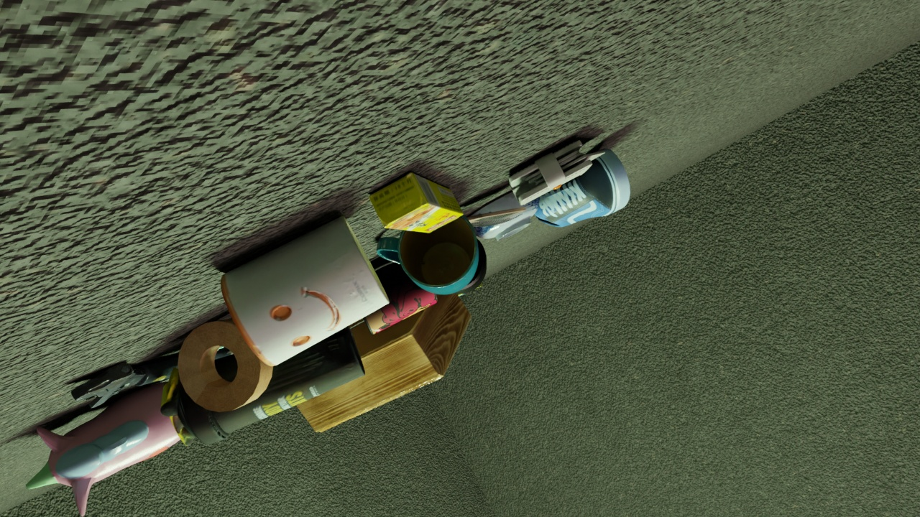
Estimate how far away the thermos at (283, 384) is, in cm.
76.0
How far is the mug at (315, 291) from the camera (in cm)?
52.2
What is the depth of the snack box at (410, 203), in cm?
56.9
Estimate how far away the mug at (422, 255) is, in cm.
71.9
